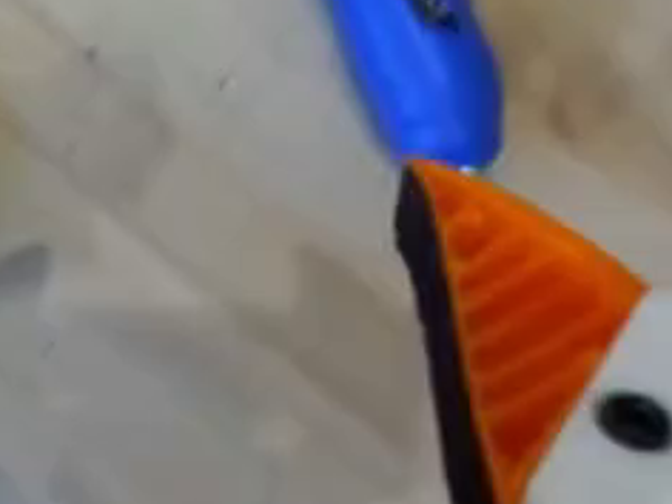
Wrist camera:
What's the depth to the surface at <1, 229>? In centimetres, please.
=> 35.9 centimetres
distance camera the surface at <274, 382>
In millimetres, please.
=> 387 millimetres
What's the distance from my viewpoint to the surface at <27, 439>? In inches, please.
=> 14.1 inches
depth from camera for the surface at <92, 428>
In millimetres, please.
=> 366 millimetres
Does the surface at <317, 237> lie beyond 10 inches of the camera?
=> yes
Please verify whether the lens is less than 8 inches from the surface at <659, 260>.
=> no
